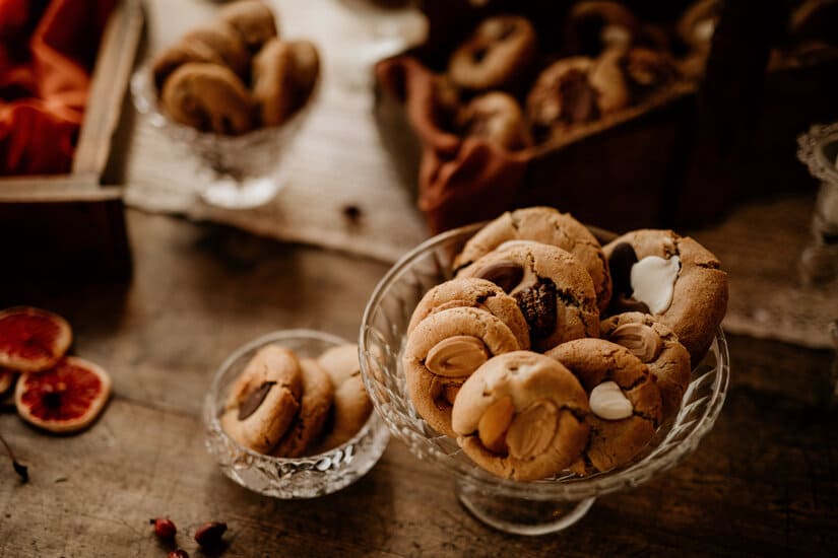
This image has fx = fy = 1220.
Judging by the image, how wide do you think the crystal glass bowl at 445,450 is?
About 6.0 in.

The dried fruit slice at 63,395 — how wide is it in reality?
Around 2.0 in, I'd say.

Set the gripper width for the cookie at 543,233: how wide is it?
Just about 2.7 in.

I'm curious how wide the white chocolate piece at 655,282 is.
Looks like 0.8 in.

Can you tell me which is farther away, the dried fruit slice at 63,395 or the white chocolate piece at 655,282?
The dried fruit slice.

